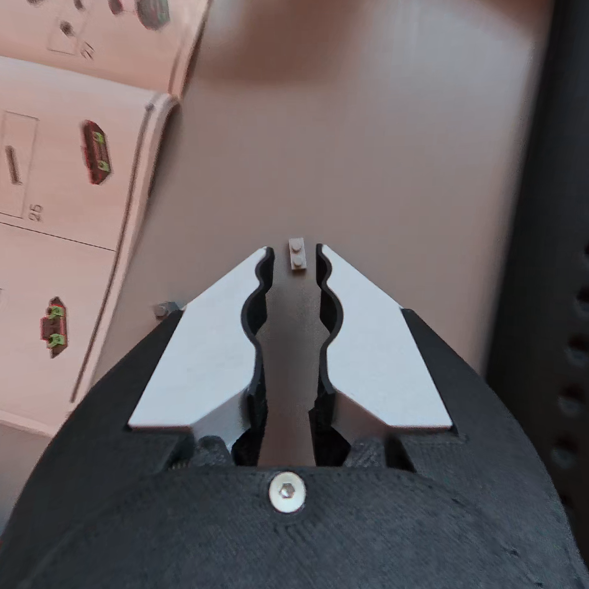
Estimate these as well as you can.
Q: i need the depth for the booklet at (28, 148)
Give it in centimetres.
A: 16.5
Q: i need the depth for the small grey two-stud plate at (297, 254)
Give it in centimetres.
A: 16.4
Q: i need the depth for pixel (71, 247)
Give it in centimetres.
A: 16.9
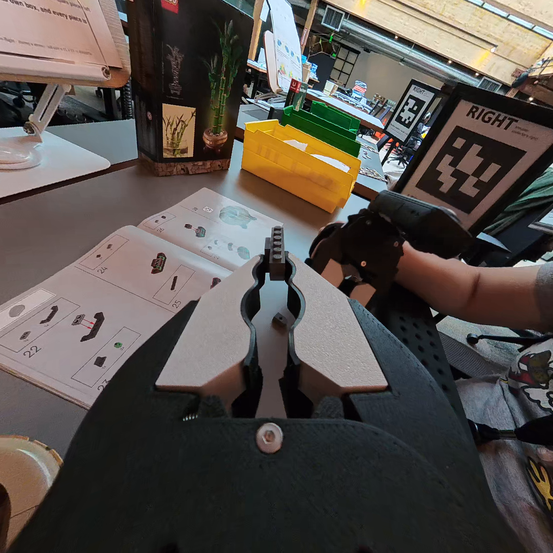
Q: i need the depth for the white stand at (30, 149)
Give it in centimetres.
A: 35.6
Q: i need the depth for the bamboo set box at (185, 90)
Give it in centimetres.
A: 38.5
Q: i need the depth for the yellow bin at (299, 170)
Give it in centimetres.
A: 54.8
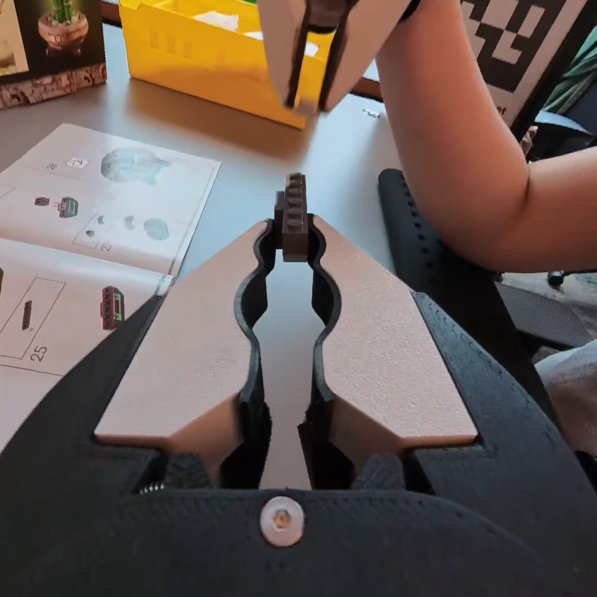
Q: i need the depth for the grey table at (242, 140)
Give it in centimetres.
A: 47.7
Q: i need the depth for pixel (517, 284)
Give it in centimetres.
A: 171.1
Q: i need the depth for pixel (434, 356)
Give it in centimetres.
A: 8.1
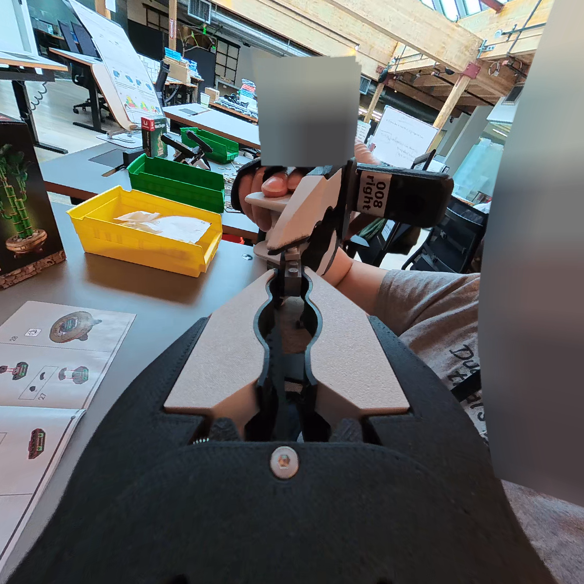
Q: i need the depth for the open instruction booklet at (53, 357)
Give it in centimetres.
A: 38.4
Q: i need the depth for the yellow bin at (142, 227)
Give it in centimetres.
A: 60.1
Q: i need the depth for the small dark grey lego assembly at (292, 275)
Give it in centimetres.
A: 12.3
